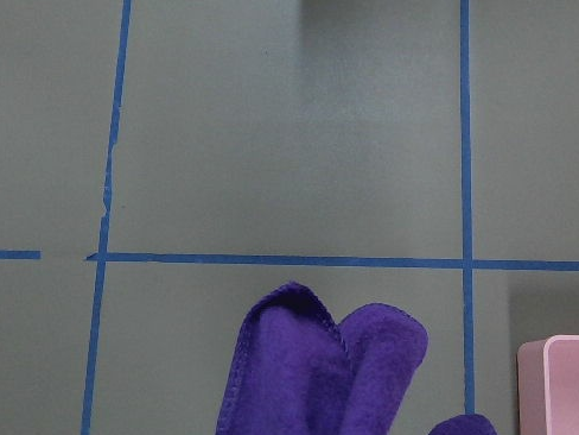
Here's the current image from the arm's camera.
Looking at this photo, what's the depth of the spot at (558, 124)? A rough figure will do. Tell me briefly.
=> Around 597 mm.
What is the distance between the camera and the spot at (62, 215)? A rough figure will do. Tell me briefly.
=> Around 630 mm.
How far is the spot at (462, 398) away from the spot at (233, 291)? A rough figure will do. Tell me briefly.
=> Around 264 mm, point to point.
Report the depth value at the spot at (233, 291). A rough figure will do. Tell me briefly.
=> Looks like 596 mm.
